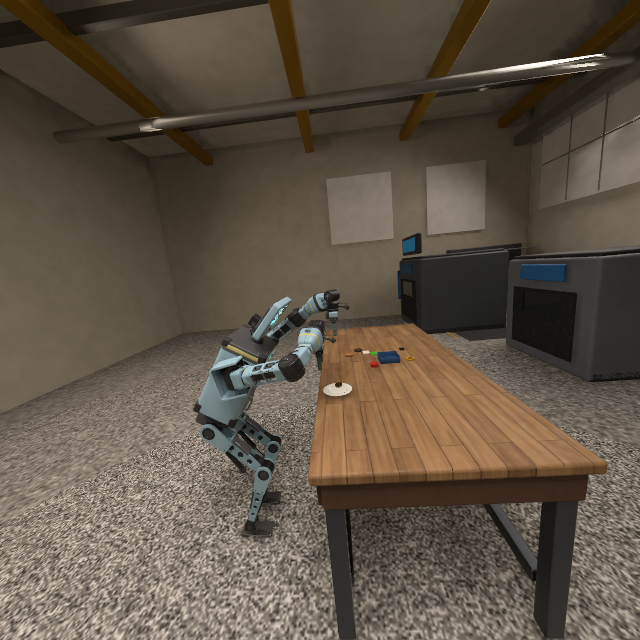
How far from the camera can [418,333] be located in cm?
258.2

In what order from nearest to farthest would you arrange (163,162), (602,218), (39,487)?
(39,487) → (602,218) → (163,162)

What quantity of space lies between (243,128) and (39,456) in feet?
22.891

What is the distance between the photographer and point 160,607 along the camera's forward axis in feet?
4.311

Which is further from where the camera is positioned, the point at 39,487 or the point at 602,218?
the point at 602,218

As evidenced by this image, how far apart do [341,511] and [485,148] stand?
343.99 inches

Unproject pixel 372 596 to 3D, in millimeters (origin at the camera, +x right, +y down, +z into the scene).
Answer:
(252, 1325, 1276)

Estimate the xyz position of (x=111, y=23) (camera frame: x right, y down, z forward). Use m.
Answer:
(-2.488, -3.538, 3.176)

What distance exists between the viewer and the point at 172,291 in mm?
7801

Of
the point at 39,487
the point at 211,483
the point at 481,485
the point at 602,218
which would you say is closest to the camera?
the point at 481,485

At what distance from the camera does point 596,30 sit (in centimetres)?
438.6

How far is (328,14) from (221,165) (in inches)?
176.28

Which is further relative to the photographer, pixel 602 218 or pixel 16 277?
pixel 602 218

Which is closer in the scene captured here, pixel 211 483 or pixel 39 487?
pixel 211 483

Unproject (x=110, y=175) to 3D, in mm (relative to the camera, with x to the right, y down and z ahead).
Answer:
(-4653, -3209, 5911)

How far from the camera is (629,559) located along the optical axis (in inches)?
52.06

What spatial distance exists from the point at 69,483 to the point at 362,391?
8.619 feet

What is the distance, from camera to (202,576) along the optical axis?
1.433m

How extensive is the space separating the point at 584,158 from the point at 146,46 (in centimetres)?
797.5

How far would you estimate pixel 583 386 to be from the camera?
2949 mm

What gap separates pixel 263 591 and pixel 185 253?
799.9 centimetres

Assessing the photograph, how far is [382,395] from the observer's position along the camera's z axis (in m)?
1.452

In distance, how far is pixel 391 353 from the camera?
6.620 ft
